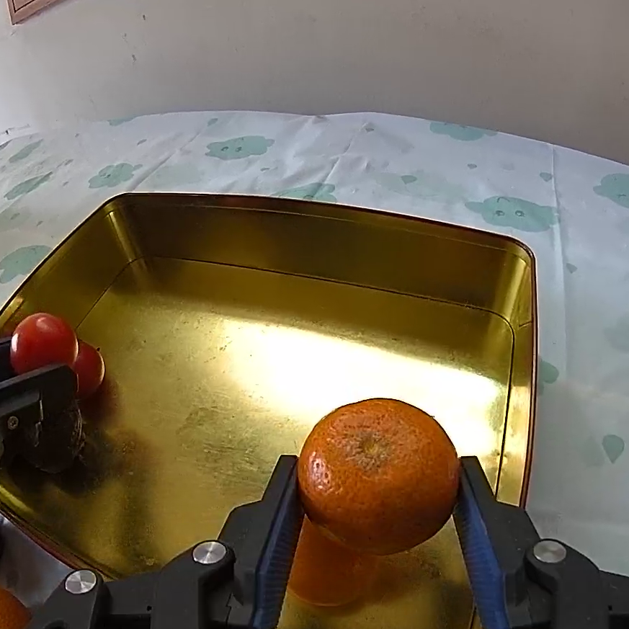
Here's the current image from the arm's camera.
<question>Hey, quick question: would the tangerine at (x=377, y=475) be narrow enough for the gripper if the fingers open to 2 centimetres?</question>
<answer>Nope.</answer>
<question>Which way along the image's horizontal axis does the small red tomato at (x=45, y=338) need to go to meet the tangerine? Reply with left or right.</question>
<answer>right</answer>
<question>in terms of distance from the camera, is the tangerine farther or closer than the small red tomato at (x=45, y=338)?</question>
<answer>closer</answer>
